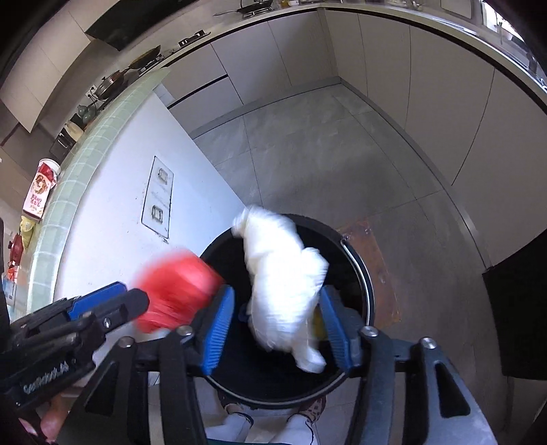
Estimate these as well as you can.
Of the point at column 364, row 151 and the point at column 253, row 125, the camera is farther from the point at column 253, row 125.
The straight-line distance between the point at column 209, row 128 and the point at column 387, row 117 is 143.0 cm.
A string stretched from the point at column 347, row 389 to the point at column 253, row 125 would measure 176.2 cm.
The point at column 391, row 220 sits 87.7 cm from the camera.
Between the point at column 347, row 389 and the point at column 387, row 117, the nearer to the camera turns out to be the point at column 347, row 389.
Depth-wise, of the point at column 209, row 128 and the point at column 300, row 146, the nearer is the point at column 300, row 146.
